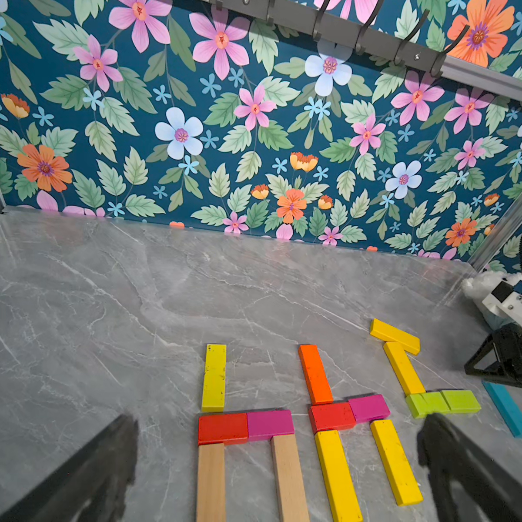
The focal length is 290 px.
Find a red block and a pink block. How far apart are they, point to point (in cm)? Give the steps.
Red block: pixel (219, 428), depth: about 35.7 cm
Pink block: pixel (271, 423), depth: about 38.0 cm
Difference across the image: about 6.3 cm
Depth difference = 38.0 - 35.7 = 2.3 cm
Distance = sqrt(difference across the image^2 + depth difference^2) = sqrt(6.3^2 + 2.3^2) = 6.7 cm
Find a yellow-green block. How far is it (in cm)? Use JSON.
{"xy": [396, 464], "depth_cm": 38.0}
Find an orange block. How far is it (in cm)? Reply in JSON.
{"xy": [309, 354], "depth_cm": 47.0}
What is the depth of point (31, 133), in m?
0.515
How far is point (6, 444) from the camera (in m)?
0.308
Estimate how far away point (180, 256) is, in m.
0.576
